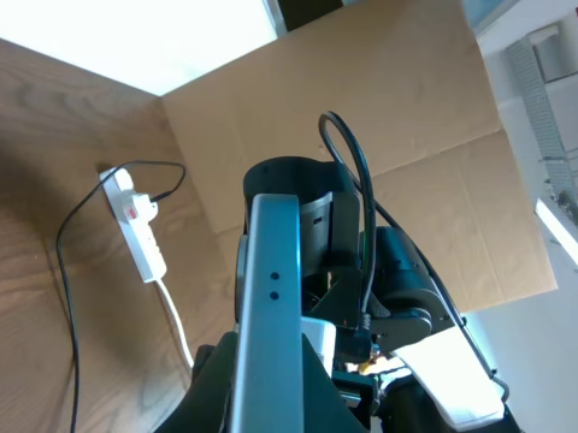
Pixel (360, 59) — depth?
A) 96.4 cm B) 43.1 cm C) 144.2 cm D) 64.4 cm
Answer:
A) 96.4 cm
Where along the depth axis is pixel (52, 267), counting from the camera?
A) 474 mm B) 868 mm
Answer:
A) 474 mm
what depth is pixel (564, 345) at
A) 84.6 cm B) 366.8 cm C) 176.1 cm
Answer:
B) 366.8 cm
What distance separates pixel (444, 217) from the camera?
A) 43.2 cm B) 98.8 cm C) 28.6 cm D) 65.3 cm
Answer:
B) 98.8 cm
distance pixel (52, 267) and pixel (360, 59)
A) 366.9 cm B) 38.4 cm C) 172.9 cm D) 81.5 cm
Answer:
D) 81.5 cm
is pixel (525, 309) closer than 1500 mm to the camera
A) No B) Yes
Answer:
A) No
